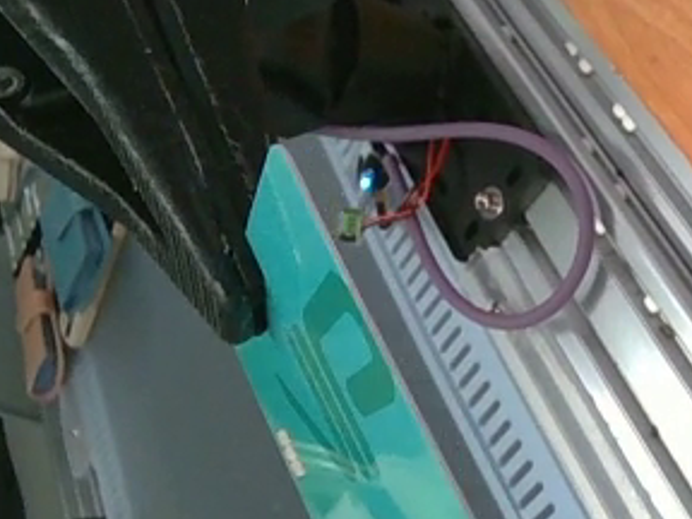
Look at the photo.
Please identify which of point [606, 118] and point [361, 260] is nearest the camera.
Point [606, 118]
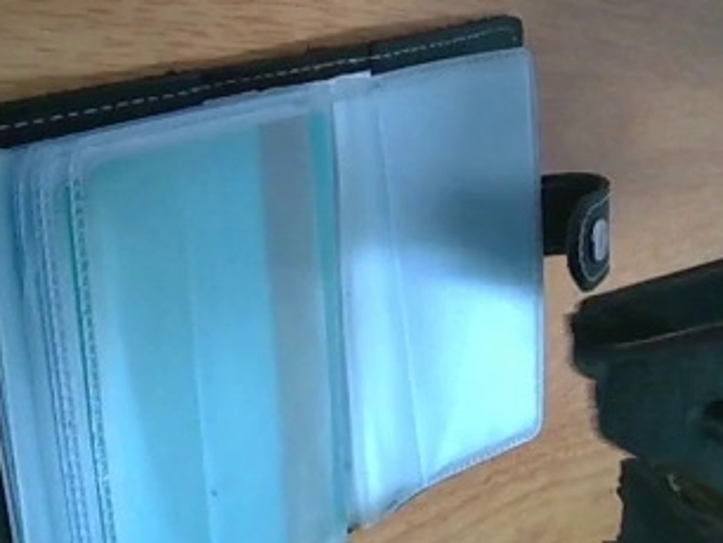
Please identify which of point [376, 34] and point [457, 419] is nearest the camera.
Point [376, 34]
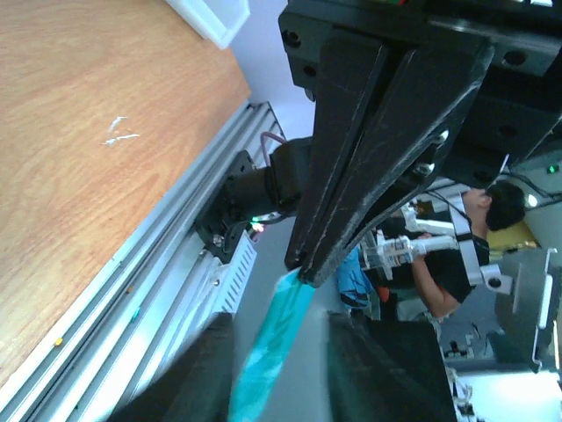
Please identify which of point [538, 265] and point [410, 327] is nearest the camera.
Point [538, 265]
